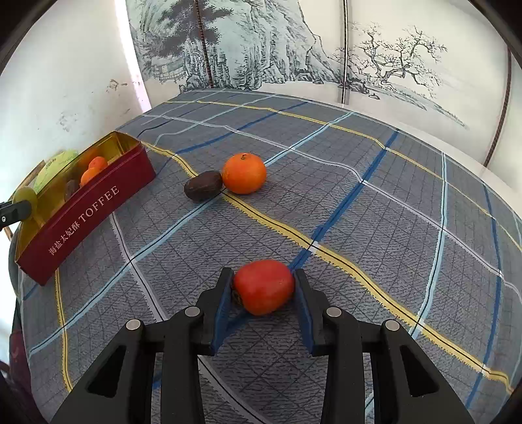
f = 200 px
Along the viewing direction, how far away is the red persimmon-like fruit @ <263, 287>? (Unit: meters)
It's roughly 0.101 m from the lens.

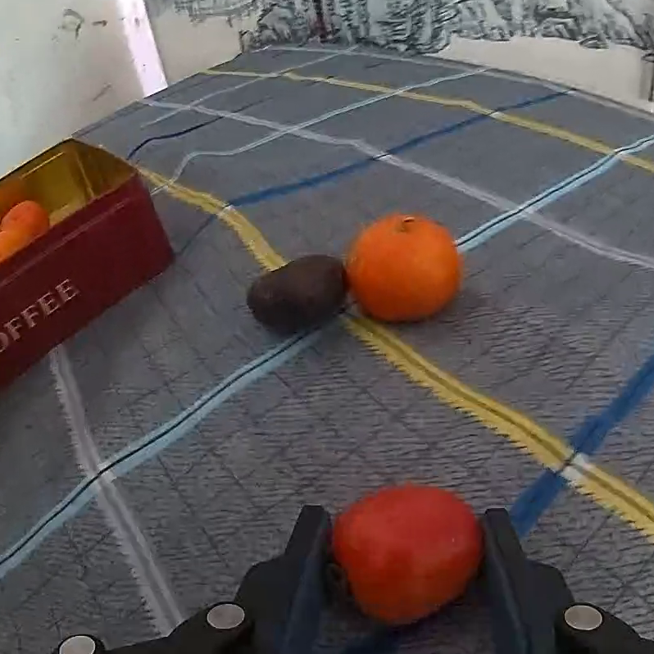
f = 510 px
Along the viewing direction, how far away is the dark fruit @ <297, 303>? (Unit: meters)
It's roughly 0.169 m from the lens.

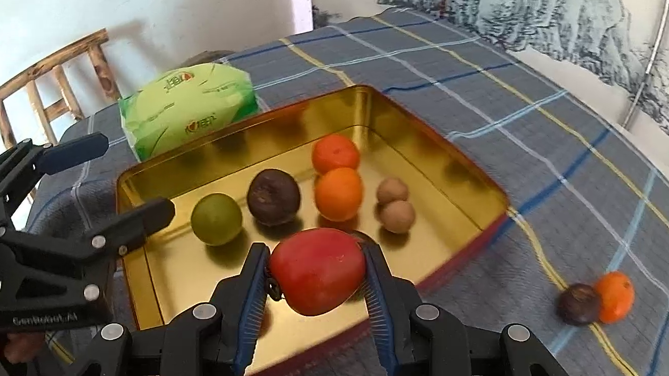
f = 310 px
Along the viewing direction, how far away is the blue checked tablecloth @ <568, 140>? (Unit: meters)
It's roughly 0.297 m from the lens.

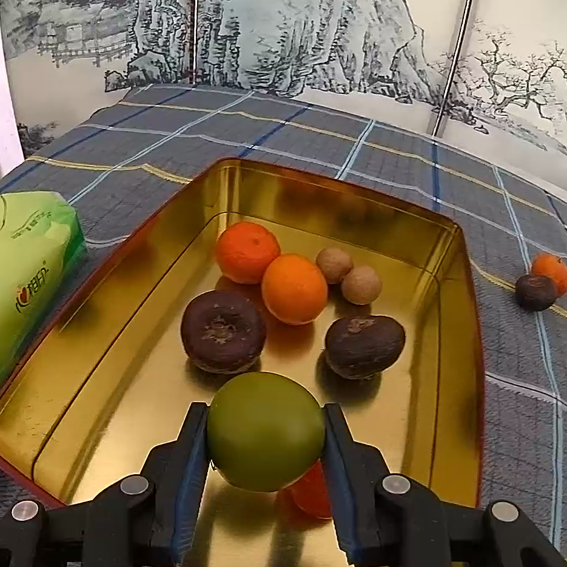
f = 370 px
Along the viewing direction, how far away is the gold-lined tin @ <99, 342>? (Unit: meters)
It's roughly 0.176 m from the lens.

